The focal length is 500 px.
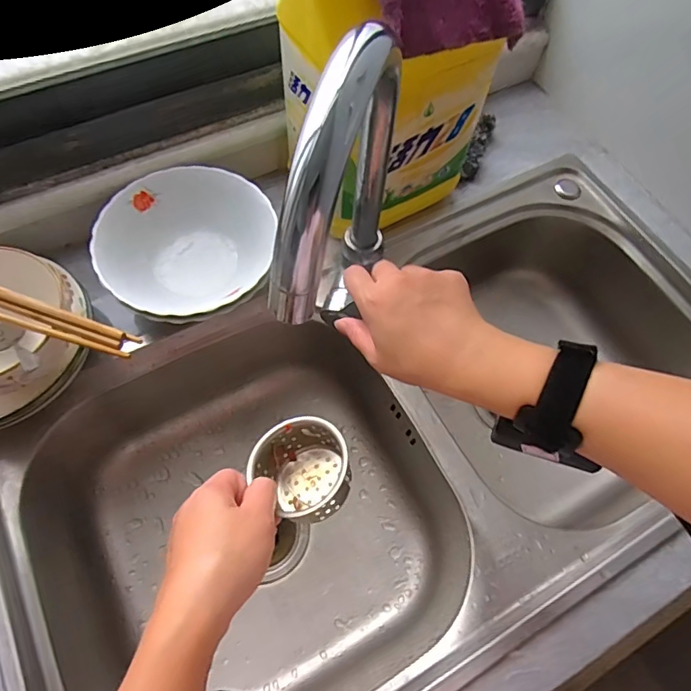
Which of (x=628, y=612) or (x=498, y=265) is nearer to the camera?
(x=628, y=612)

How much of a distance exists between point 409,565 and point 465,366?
1.130 ft

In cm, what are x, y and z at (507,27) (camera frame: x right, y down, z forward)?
(12.9, -25.4, 39.7)

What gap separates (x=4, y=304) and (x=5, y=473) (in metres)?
0.16

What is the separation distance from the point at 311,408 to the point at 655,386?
0.43m

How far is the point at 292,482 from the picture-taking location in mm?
388

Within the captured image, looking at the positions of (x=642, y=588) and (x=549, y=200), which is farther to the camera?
(x=549, y=200)

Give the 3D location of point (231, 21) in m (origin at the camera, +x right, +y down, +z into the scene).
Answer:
(-0.107, -0.305, 0.467)

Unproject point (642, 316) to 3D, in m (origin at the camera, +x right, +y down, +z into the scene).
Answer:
(0.358, -0.035, 0.598)

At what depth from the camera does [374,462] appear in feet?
1.98

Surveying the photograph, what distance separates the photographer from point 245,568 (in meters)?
0.28

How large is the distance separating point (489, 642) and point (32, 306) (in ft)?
1.47

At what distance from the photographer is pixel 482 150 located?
0.60 m

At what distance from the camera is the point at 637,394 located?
0.851 feet

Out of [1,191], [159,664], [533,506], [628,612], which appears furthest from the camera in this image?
[533,506]

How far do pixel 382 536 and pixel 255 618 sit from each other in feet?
0.53

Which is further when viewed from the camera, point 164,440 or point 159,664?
point 164,440

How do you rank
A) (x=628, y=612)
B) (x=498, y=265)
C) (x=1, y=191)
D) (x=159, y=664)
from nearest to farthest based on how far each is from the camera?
(x=159, y=664)
(x=628, y=612)
(x=1, y=191)
(x=498, y=265)

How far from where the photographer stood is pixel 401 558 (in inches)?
22.06

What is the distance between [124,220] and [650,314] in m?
0.60

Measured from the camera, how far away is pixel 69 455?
19.28 inches

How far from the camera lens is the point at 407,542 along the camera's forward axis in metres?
0.57

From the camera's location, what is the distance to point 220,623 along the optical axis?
25.7cm
